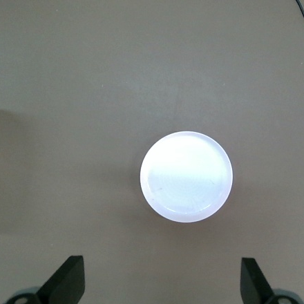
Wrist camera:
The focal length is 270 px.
| fingertip advance needed to reach the pink plate @ <186, 175> (centimetres) | 38.6 |
| side offset from the gripper to the pink plate @ <186, 175> (centimetres; count right as positive) | 2.3 |
